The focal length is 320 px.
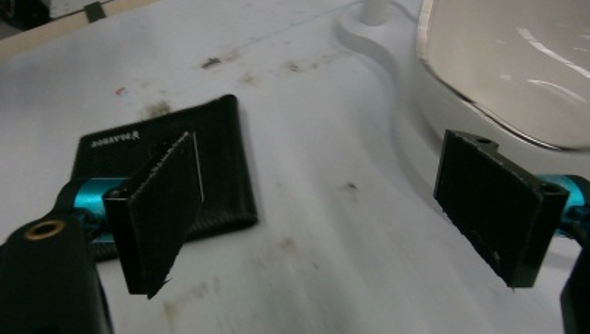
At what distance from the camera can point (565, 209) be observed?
77mm

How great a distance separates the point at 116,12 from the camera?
364 mm

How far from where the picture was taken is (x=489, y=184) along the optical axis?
0.083 meters

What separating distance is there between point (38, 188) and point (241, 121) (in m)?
0.148

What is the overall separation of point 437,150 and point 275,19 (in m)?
0.207

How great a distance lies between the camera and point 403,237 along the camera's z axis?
0.171 metres

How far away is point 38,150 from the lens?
0.238 m

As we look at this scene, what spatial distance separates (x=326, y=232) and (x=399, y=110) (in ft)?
0.305

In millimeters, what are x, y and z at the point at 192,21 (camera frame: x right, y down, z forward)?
(-105, -149, 321)

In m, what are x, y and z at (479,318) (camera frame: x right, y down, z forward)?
(0.085, 0.070, 0.146)

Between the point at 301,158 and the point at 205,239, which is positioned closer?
the point at 205,239

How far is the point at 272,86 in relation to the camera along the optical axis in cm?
25.1

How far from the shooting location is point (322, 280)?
0.535 feet

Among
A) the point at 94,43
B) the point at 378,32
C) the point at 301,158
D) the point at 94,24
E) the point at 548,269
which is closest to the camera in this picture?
the point at 548,269

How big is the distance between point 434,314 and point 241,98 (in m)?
0.190

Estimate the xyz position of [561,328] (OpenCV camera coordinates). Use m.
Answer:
(0.118, 0.072, 0.141)

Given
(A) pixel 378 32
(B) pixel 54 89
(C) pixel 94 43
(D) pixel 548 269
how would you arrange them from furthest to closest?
(C) pixel 94 43 → (B) pixel 54 89 → (A) pixel 378 32 → (D) pixel 548 269

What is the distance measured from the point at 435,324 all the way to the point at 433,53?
0.428 ft

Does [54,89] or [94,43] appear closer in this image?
[54,89]

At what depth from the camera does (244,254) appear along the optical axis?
17.5cm

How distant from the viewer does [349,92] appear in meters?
0.238

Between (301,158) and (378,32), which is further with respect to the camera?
(378,32)

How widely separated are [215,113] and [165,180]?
0.143 meters
